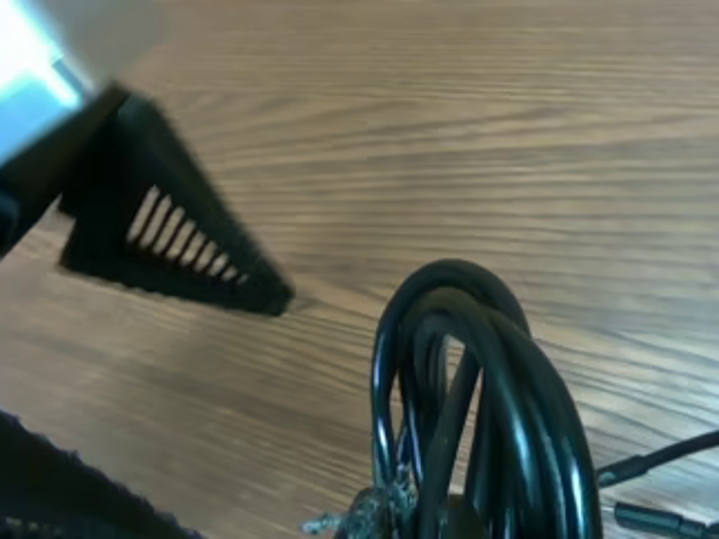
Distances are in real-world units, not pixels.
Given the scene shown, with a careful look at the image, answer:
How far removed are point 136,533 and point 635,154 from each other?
290 millimetres

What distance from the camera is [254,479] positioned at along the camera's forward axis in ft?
1.221

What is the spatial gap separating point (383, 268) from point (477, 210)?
59mm

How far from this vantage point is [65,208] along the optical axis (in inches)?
9.39

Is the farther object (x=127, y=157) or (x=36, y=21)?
(x=127, y=157)

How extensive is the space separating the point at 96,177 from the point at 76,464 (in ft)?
0.346

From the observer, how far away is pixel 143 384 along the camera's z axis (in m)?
0.434

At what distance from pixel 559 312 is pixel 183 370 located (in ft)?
0.711

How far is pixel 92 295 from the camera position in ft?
1.597

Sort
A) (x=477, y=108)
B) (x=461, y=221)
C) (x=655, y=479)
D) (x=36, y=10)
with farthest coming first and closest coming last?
(x=477, y=108) → (x=461, y=221) → (x=655, y=479) → (x=36, y=10)

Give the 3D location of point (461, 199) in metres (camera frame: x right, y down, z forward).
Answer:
(0.056, -0.038, 0.386)

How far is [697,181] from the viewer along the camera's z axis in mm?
329

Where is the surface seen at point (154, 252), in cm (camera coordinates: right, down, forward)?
(-6.8, -0.6, 25.0)

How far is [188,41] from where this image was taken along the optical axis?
0.561m

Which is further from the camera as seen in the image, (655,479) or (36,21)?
(655,479)

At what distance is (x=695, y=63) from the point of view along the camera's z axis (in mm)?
356

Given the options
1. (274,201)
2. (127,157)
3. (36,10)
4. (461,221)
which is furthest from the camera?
(274,201)

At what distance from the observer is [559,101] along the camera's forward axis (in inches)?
15.10

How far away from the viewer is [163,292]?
0.251 metres

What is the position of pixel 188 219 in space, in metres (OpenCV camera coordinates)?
(-0.053, -0.016, 0.232)

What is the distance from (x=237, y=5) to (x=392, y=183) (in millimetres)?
234

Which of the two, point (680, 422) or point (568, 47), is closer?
point (680, 422)

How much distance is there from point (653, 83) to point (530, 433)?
1.016 feet
